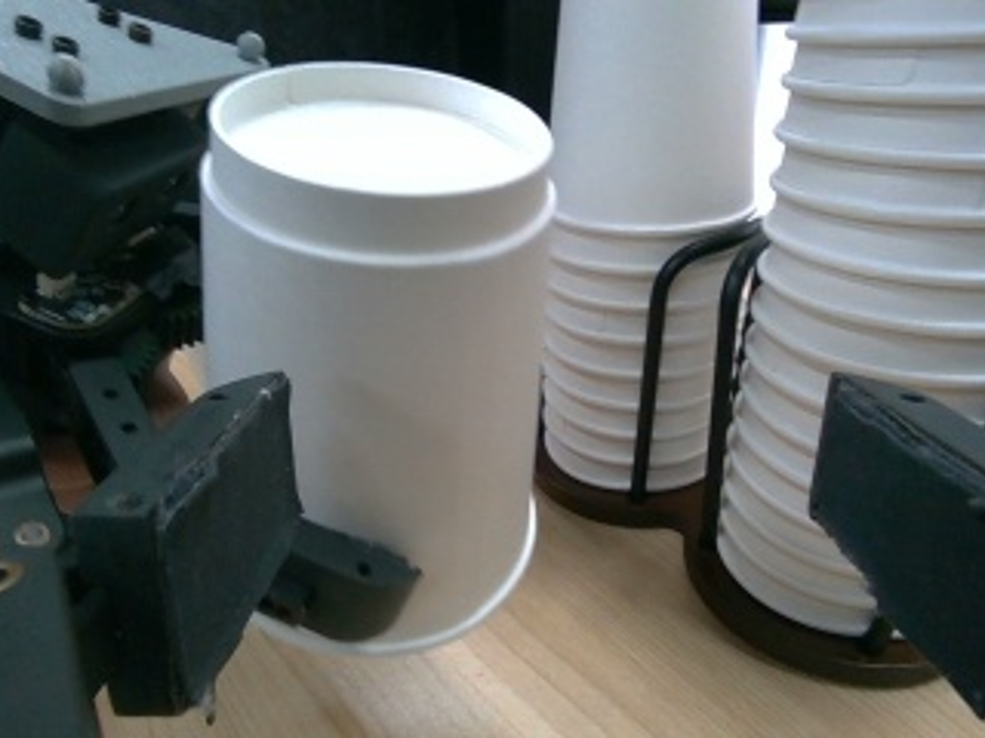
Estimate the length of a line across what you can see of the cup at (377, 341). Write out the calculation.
True size ≈ 12.2 cm
Opposite edges: (377, 66), (377, 653)
Size in pixels = 653 - 66 = 587 px
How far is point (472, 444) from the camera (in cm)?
12.9
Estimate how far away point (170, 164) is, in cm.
13.8
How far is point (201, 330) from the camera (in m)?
0.172
